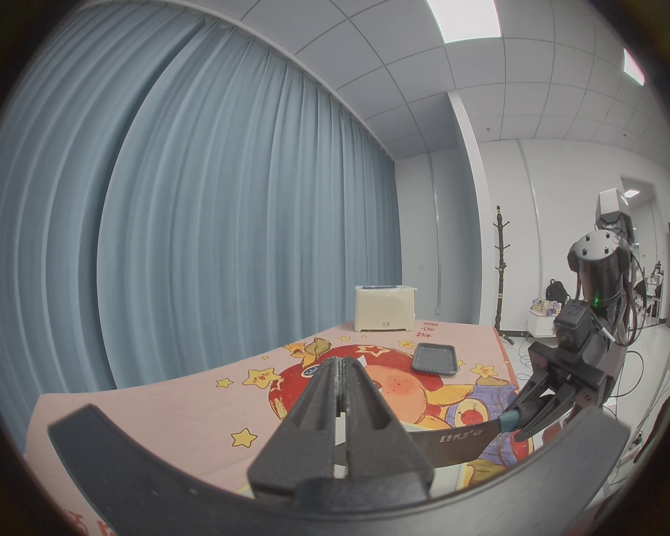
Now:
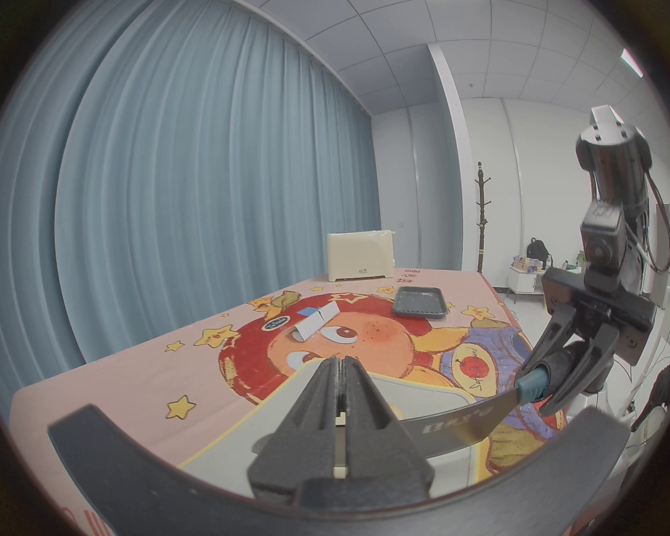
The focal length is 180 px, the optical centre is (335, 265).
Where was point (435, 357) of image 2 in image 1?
[443, 409]
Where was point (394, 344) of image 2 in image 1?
[411, 396]
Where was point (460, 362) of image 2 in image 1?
[461, 414]
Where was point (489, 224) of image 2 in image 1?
[508, 268]
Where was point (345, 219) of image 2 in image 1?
[368, 261]
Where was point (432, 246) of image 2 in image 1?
[451, 289]
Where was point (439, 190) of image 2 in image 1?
[459, 233]
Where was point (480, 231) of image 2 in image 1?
[499, 275]
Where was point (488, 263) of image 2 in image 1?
[507, 308]
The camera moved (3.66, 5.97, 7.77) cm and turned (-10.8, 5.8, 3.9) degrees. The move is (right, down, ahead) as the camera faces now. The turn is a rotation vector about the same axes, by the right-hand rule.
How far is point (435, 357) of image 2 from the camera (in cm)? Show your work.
Match in image 1: (443, 409)
Lens distortion: too large to triangulate
Estimated depth ≈ 19.7 cm
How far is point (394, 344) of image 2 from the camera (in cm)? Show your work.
Match in image 1: (411, 396)
Lens distortion: too large to triangulate
Estimated depth ≈ 23.9 cm
